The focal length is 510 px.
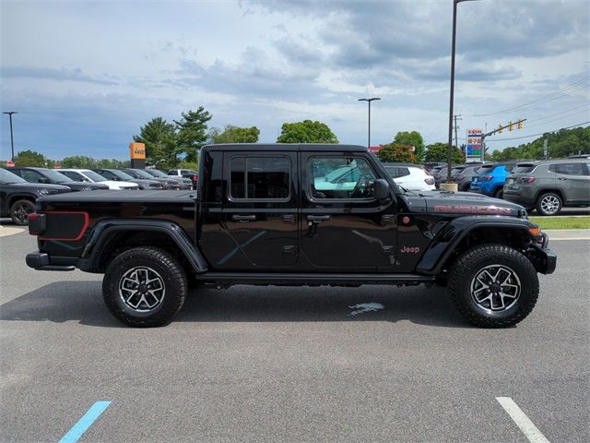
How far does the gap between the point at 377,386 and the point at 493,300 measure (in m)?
1.90

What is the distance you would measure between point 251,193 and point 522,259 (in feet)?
8.97

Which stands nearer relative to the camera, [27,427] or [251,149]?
[27,427]

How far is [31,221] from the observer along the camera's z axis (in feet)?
16.8

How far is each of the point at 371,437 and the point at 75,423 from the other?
1.89 meters

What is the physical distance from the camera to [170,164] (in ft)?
233

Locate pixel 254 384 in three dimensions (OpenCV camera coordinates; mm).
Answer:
(-302, 1224, 3801)

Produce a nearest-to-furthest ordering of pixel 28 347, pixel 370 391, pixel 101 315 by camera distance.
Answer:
pixel 370 391 → pixel 28 347 → pixel 101 315

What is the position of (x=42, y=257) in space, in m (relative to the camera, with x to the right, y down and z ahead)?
(-2.59, 0.37, 5.19)

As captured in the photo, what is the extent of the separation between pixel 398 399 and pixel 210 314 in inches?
106

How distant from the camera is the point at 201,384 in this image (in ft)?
12.5

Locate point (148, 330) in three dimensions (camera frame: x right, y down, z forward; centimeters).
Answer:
(-146, 109, 505)

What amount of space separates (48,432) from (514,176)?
15034mm

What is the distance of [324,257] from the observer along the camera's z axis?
5.08 m

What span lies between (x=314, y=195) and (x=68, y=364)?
8.81ft

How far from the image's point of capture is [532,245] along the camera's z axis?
5.14m

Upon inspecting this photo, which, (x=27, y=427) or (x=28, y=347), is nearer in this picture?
(x=27, y=427)

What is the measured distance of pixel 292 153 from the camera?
16.8ft

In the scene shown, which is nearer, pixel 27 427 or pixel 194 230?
pixel 27 427

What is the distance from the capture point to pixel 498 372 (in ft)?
13.0

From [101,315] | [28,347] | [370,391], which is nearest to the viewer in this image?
[370,391]

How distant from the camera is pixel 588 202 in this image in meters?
14.9

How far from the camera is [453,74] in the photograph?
2083 cm
